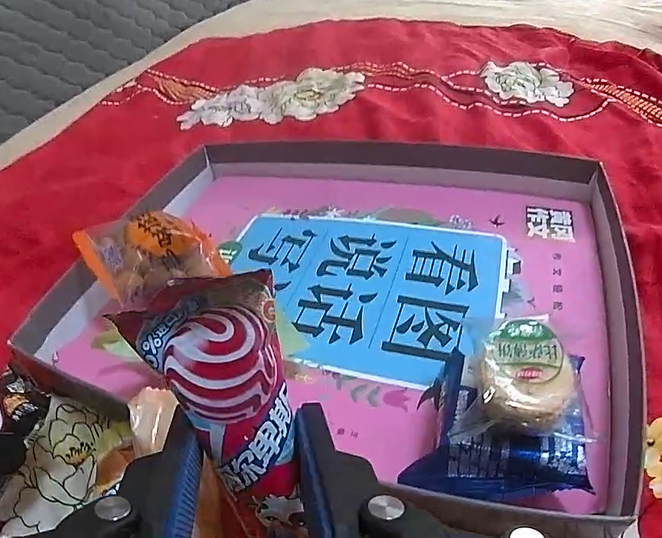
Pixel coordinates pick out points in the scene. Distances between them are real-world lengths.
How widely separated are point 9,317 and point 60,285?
0.068 metres

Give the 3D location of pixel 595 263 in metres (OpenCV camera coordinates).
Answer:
(0.149, -0.005, 0.234)

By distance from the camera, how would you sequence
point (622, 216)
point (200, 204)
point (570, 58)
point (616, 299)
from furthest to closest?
point (570, 58) > point (200, 204) > point (622, 216) > point (616, 299)

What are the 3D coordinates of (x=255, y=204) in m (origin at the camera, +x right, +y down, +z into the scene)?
(-0.053, -0.046, 0.330)

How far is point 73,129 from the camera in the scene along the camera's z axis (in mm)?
522

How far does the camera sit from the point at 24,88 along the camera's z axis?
63.1 centimetres

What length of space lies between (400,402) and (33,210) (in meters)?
0.364

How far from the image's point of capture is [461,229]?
27.5 centimetres

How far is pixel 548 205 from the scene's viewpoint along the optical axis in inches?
10.98

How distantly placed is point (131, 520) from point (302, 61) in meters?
0.555

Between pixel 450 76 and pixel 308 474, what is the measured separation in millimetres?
431

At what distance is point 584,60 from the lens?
0.426 m

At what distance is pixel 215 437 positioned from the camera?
0.096 metres

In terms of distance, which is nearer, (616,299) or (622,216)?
(616,299)

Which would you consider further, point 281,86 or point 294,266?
point 281,86

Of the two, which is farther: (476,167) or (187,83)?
(187,83)

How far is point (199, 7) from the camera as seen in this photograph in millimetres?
983

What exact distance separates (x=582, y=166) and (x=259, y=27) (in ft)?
2.147

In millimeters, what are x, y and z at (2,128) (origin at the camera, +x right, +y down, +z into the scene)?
(-521, -241, 605)

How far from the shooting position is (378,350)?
0.708 feet

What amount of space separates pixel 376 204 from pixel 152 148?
0.820 ft

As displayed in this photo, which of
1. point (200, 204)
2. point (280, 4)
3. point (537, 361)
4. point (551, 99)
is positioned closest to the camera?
point (537, 361)

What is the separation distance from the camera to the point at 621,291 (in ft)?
0.639
